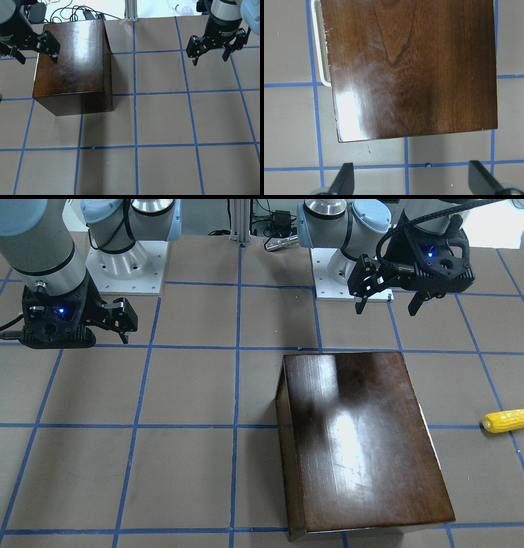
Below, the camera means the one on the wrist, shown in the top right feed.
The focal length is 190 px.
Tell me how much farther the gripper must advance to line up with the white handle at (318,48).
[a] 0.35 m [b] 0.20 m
b
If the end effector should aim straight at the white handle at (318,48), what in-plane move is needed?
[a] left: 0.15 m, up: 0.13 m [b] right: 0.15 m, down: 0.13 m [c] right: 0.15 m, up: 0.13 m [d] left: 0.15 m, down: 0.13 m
a
